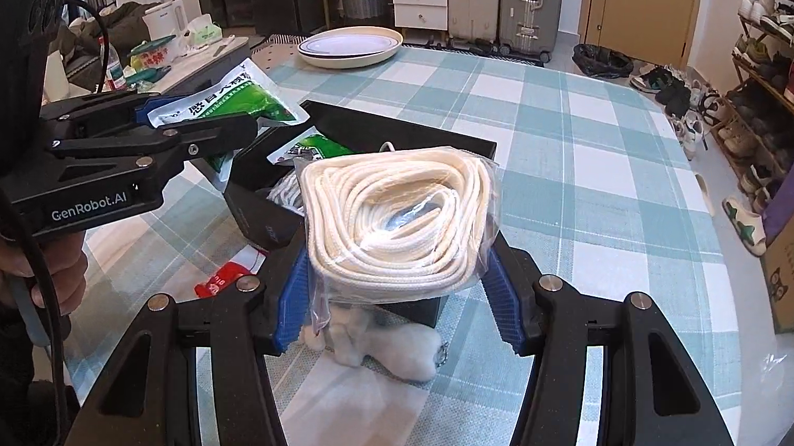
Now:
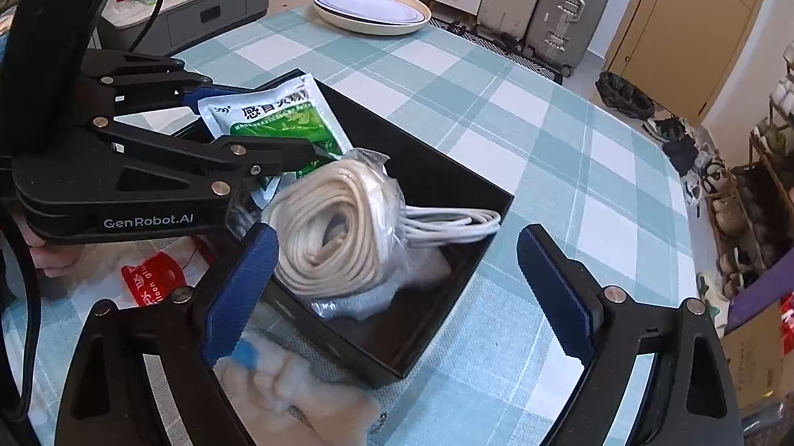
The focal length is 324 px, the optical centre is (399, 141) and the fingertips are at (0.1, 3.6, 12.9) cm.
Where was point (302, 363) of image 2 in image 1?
[367, 313]
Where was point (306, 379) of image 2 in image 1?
[373, 329]
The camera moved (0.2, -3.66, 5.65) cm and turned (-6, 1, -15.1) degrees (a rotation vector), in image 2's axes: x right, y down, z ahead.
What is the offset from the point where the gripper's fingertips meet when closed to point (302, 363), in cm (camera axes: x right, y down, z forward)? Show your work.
Same point in image 1: (367, 313)
Lens distortion: too large to triangulate
Estimated depth ≈ 12.9 cm
Right of the camera ≈ -4.9 cm
Down from the camera ≈ 11.1 cm
Offset = (right, down, depth) − fingertips = (-4.9, 11.1, 12.9) − (0.1, 3.6, 12.9) = (-5.0, 7.5, 0.0) cm
Between the fingers? no
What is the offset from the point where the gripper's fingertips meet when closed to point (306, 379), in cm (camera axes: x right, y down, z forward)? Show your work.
Same point in image 1: (373, 329)
Lens distortion: too large to triangulate
Estimated depth ≈ 12.6 cm
Right of the camera ≈ -4.7 cm
Down from the camera ≈ 12.1 cm
Offset = (right, down, depth) − fingertips = (-4.7, 12.1, 12.6) − (0.1, 3.6, 12.9) = (-4.8, 8.5, -0.3) cm
Between the fingers? no
